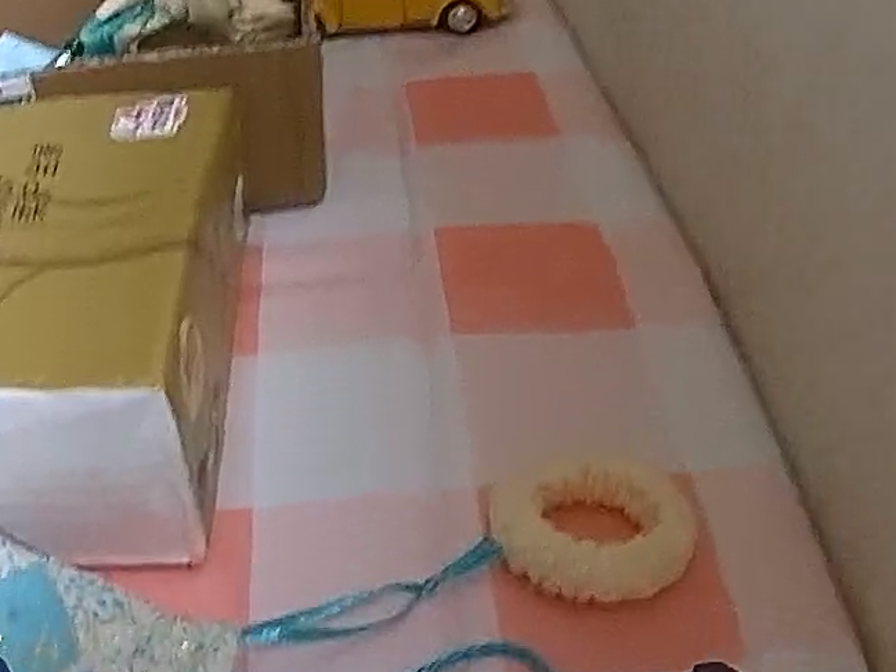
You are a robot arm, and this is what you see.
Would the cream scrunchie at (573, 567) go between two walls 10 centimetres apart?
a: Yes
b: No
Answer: a
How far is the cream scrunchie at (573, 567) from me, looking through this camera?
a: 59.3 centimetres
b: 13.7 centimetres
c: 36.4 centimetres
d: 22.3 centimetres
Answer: d
